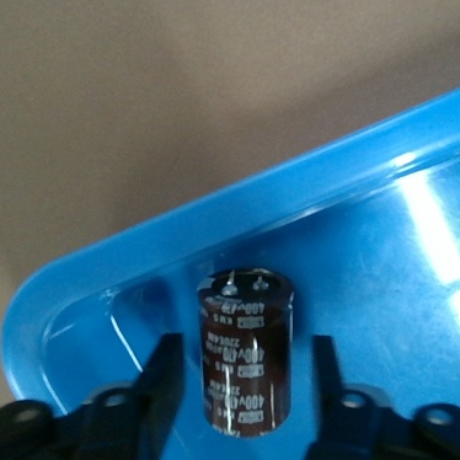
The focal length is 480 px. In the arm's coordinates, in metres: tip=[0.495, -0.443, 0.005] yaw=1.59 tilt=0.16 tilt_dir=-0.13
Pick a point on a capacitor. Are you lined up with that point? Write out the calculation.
Capacitor: at (246, 356)
Going straight down, the gripper lands at: (245, 378)
Offset right in the image ≈ 0.003 m
Offset up in the image ≈ 0.024 m
Image right, in the arm's axes = (cos(yaw), sin(yaw)) = (cos(1.59), sin(1.59)) = (-0.019, 1.000)
Image up, in the arm's axes = (-sin(yaw), cos(yaw)) = (-1.000, -0.019)
Move = offset right * image right + offset up * image up = 0.003 * (-0.019, 1.000) + 0.024 * (-1.000, -0.019) = (-0.024, 0.003) m
Target = tip + move = (0.495, -0.443) + (-0.024, 0.003) = (0.471, -0.440) m
Length of the move = sqrt((-0.024)^2 + 0.003^2) = 0.024 m
Lined up (within 0.02 m)? 0.024 >= 0.02, so no
